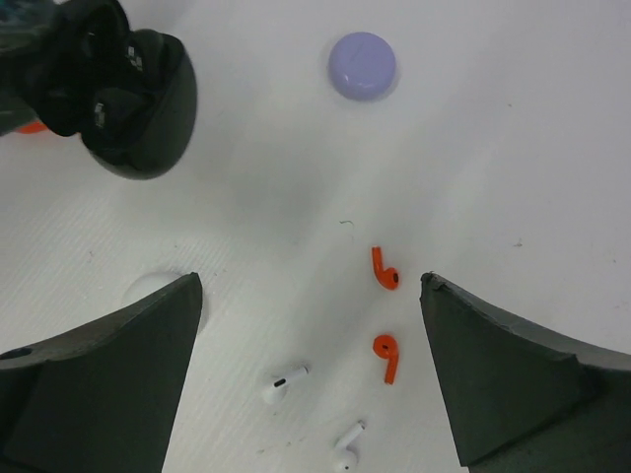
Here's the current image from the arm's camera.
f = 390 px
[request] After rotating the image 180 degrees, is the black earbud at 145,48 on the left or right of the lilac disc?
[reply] right
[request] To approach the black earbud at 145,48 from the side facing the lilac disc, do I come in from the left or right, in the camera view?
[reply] right
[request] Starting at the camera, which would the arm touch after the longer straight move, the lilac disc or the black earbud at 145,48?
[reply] the lilac disc
